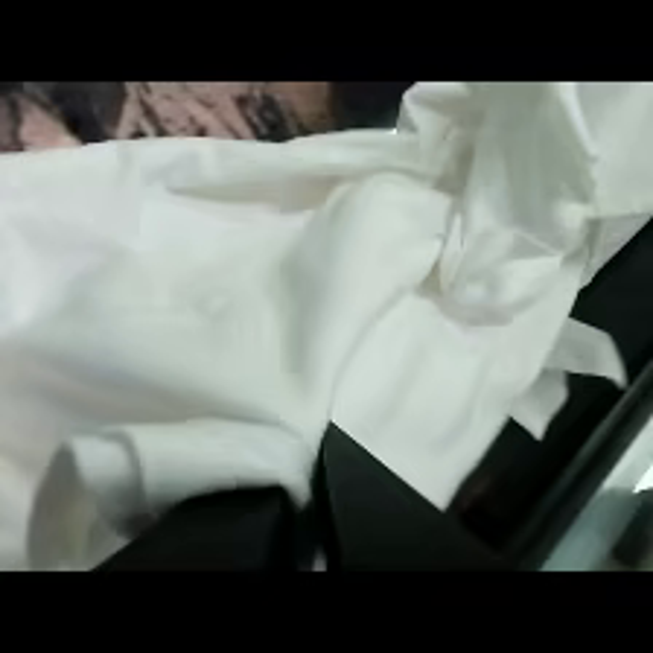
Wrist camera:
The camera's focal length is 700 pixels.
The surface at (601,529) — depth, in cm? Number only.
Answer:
61.6
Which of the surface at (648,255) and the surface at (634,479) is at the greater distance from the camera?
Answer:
surface at (648,255)
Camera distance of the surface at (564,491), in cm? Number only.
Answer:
62.7
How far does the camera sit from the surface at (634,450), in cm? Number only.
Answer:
67.2
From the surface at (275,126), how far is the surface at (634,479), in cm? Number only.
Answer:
46.1
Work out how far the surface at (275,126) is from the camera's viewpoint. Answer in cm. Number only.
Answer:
59.2
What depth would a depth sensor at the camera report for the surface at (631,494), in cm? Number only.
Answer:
64.9
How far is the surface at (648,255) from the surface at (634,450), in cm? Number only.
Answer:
25.2
